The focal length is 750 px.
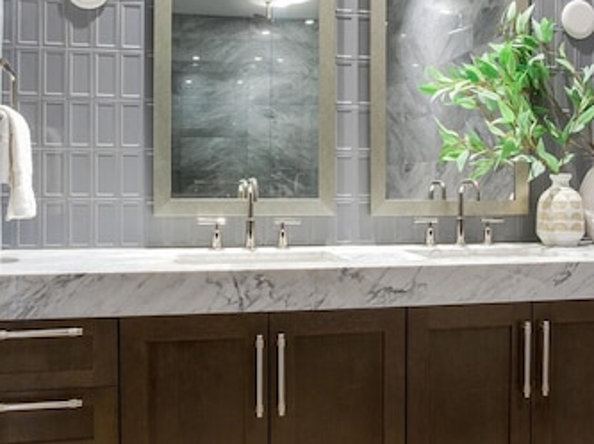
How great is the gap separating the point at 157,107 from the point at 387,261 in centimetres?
97

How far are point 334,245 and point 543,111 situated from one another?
95 centimetres

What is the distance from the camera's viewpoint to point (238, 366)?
2.03 m

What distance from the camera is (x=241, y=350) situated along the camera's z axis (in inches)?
79.9

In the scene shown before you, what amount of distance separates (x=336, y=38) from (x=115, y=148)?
0.87 metres

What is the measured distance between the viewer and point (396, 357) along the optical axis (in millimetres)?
2104

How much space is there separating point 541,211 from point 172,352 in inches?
57.6

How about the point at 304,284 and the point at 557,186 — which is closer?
the point at 304,284

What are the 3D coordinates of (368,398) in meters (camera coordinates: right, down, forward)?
(0.20, 0.48, 2.10)

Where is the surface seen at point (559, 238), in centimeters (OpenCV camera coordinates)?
(96, 6, 267)

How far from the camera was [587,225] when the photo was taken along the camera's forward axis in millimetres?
2781

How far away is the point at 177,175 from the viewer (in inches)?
102

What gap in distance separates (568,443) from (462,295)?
576mm

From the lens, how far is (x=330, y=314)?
2064 millimetres

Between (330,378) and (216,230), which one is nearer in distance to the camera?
(330,378)

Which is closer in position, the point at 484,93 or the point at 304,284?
the point at 304,284

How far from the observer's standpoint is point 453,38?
2761mm

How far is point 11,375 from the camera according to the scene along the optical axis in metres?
1.95

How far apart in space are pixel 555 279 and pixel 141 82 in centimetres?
151

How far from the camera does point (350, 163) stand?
2.72 meters

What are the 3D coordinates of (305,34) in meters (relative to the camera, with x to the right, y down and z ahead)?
(0.03, -0.67, 2.64)
